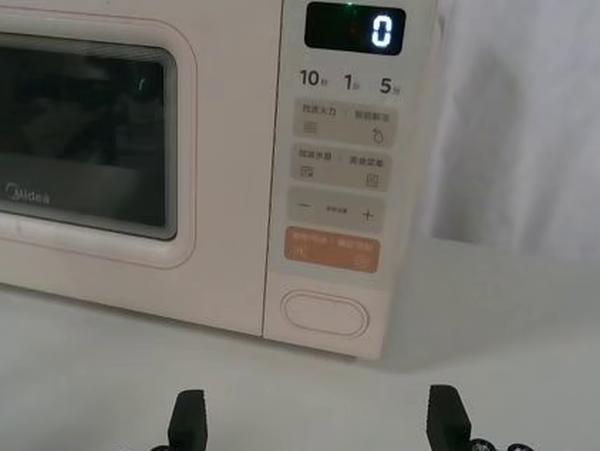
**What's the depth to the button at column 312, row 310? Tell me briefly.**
Close to 36.7 cm.

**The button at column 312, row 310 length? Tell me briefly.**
Looks like 5.7 cm.

